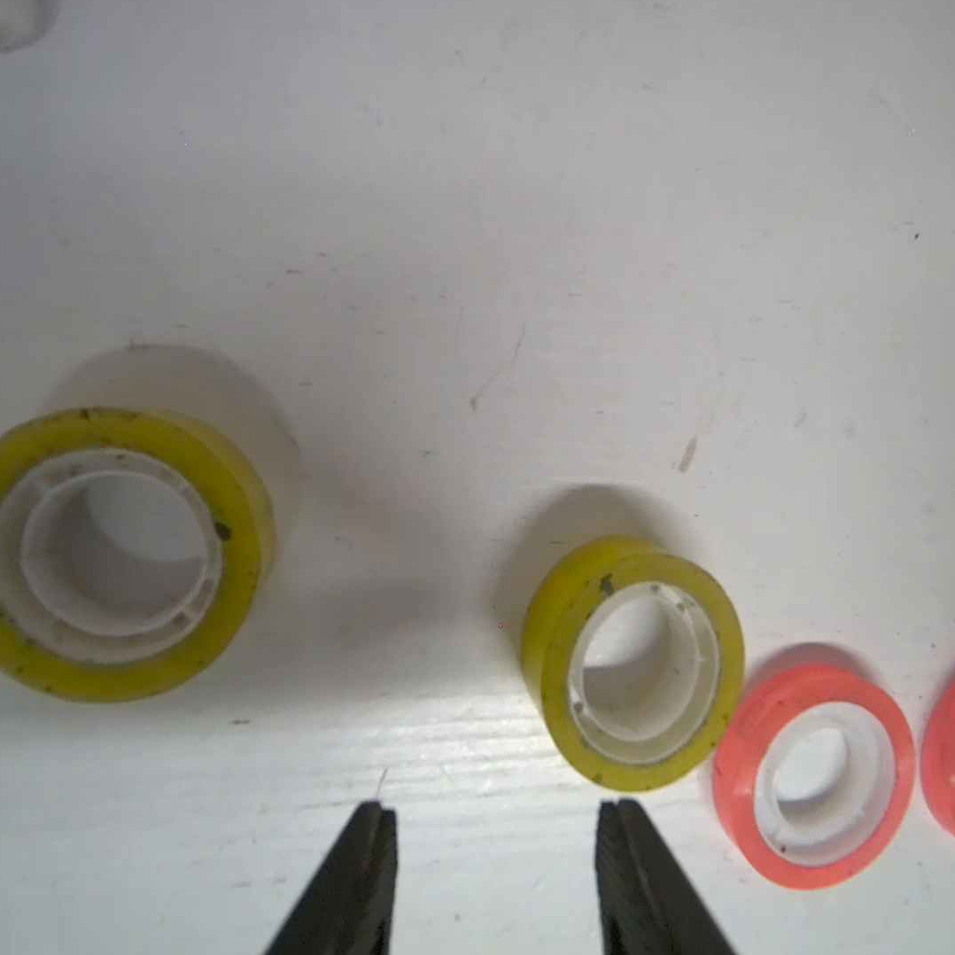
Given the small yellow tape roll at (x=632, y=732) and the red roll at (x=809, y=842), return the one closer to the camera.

small yellow tape roll

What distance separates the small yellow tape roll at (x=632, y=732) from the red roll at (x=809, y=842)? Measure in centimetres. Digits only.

6.4

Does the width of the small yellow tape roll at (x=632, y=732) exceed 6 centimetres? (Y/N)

N.

